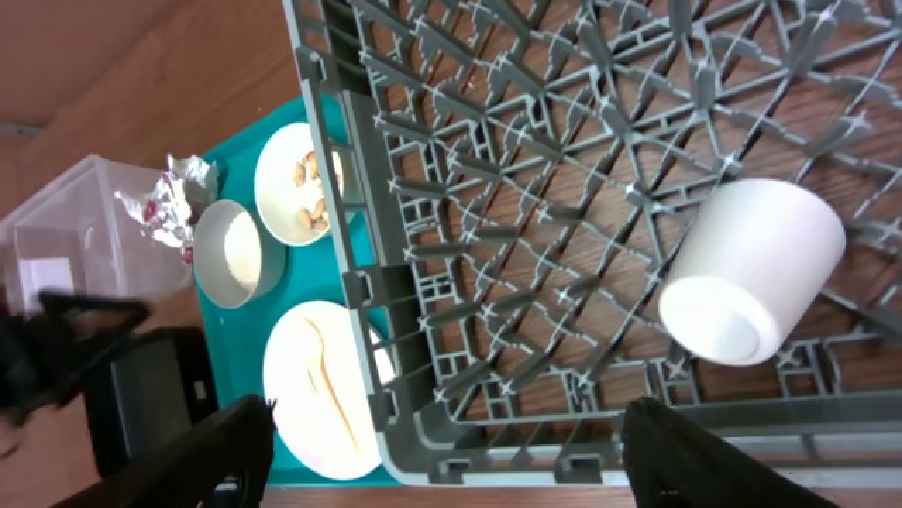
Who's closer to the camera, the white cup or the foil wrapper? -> The white cup.
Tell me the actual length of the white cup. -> 10.3 cm.
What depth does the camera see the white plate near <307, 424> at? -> 51.0 cm.
